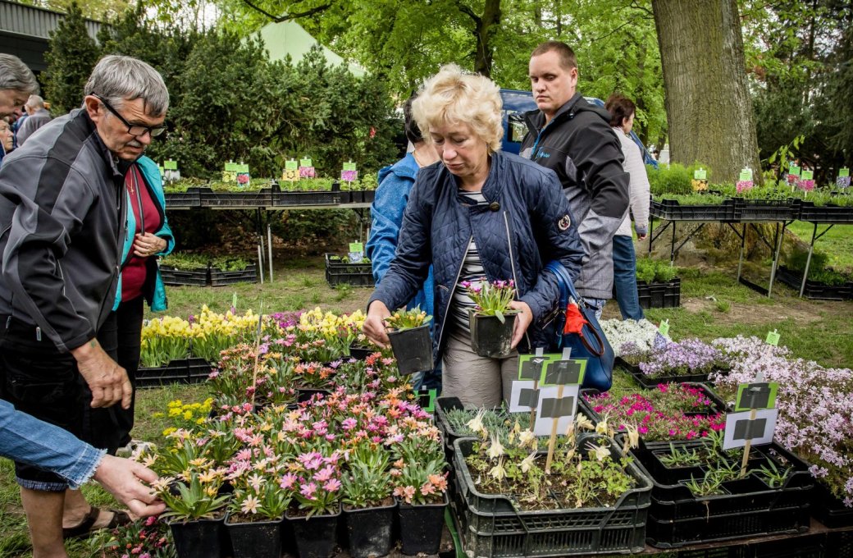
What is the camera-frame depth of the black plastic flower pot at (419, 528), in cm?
193.4
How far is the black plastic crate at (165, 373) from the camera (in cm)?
452.3
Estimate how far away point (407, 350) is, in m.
2.26
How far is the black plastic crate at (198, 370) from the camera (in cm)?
455.5
